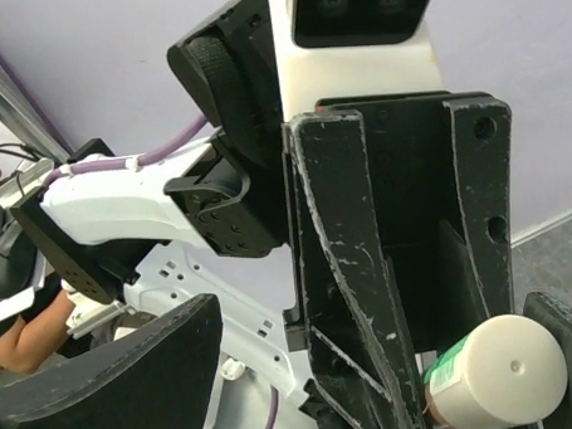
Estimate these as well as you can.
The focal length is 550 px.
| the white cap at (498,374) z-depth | 11 cm. |
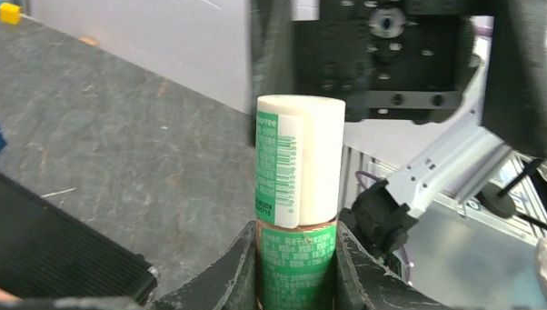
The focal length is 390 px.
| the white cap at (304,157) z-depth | 10 cm. |
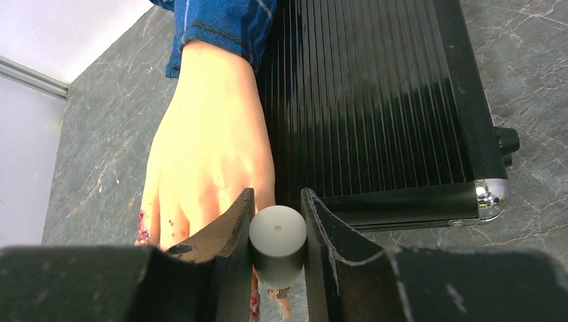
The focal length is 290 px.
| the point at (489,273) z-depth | 3 cm. |
